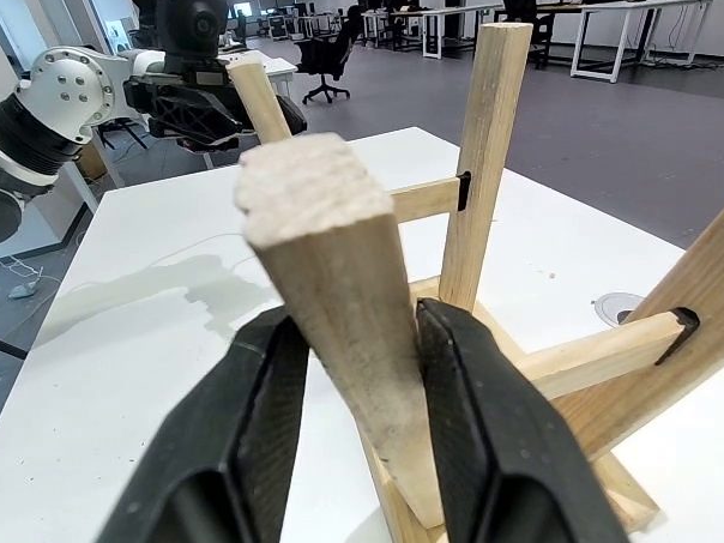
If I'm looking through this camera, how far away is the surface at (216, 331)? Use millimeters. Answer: It's 375mm away.
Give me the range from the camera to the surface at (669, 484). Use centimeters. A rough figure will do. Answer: I'd estimate 21cm.
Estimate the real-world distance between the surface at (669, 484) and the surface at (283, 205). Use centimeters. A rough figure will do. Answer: They're about 29cm apart.
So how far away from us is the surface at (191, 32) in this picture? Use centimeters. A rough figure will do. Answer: 24cm from the camera.
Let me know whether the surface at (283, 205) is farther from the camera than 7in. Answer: no
